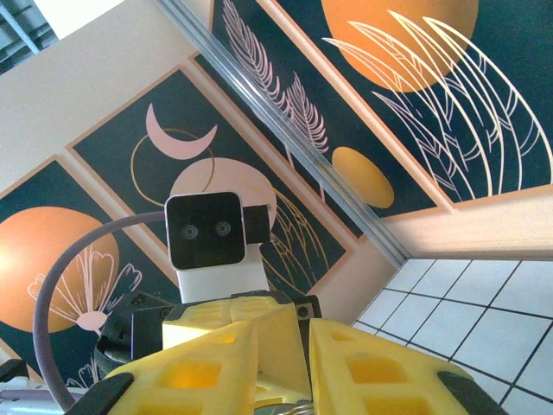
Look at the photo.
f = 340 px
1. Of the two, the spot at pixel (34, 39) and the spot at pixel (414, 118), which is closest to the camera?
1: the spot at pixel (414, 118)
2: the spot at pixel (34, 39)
1
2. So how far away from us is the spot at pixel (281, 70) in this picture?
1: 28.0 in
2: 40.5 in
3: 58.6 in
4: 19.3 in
1
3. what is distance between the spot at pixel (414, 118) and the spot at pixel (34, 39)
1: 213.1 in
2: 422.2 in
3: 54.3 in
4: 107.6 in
4
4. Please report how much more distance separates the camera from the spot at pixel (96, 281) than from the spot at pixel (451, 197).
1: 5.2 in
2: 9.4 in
1
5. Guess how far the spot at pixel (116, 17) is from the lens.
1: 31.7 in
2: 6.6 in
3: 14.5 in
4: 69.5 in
1
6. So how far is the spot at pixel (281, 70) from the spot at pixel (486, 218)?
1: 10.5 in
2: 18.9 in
2
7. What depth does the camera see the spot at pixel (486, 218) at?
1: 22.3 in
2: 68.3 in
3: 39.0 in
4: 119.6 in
1
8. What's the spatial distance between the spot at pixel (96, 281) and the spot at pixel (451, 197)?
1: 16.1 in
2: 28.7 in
2
